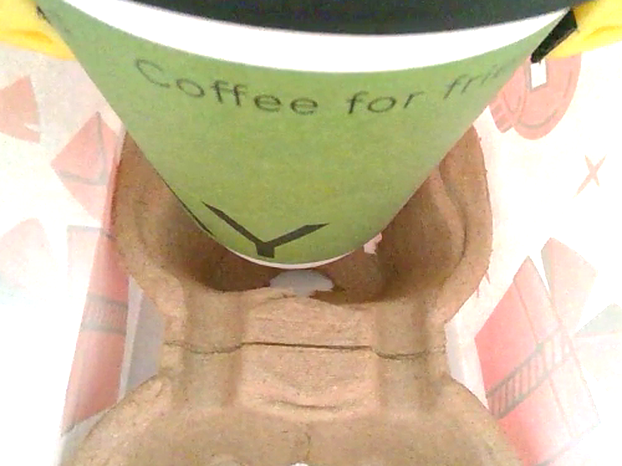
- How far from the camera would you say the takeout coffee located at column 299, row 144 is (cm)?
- 7.1 cm
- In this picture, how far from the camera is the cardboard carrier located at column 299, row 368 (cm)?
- 12.0 cm
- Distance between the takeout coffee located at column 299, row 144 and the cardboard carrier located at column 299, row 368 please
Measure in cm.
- 6.7 cm
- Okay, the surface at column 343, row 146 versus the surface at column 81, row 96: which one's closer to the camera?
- The surface at column 343, row 146
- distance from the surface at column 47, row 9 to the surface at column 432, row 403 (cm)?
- 11.2 cm
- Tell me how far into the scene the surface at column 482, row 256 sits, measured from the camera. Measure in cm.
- 13.7 cm
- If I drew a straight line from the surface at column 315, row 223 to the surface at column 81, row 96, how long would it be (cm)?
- 6.9 cm
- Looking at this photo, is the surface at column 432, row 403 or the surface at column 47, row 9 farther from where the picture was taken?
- The surface at column 432, row 403
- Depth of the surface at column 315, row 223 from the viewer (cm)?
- 10.2 cm
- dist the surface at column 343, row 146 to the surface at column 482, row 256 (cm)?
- 8.1 cm
